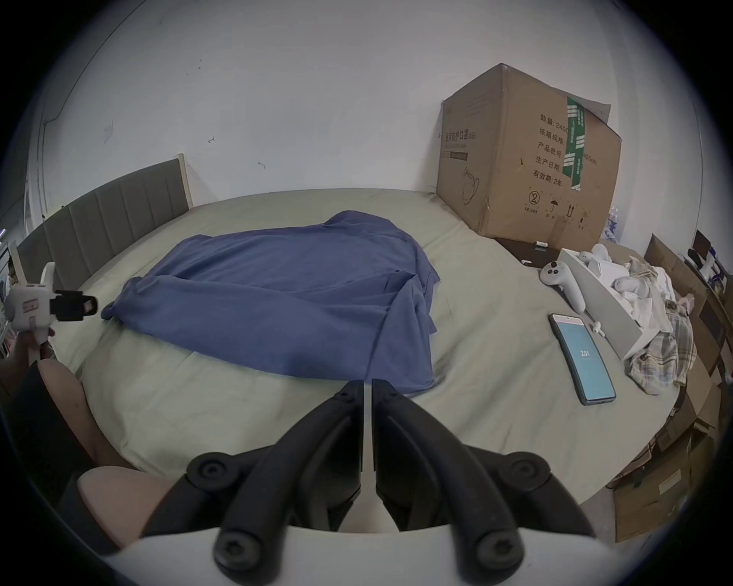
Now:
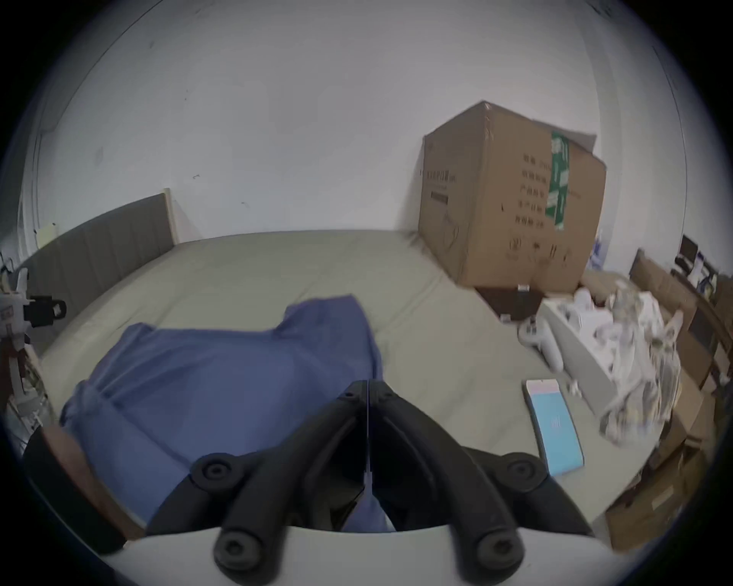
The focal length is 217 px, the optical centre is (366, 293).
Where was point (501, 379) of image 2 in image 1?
[528, 309]
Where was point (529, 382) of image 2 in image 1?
[555, 315]
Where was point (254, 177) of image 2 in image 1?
[271, 138]
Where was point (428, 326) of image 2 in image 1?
[453, 260]
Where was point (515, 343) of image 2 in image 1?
[537, 283]
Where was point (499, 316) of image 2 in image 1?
[520, 260]
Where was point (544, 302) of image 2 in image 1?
[564, 250]
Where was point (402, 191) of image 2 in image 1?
[421, 153]
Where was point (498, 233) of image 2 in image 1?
[517, 185]
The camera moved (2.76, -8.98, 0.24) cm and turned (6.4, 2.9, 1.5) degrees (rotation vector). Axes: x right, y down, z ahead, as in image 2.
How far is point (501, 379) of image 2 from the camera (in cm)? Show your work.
Same point in image 1: (528, 309)
Lens distortion: too large to triangulate
Depth by eye ~ 29.4 cm
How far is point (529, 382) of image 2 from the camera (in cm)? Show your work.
Same point in image 1: (555, 315)
Lens distortion: too large to triangulate
Depth by eye ~ 27.4 cm
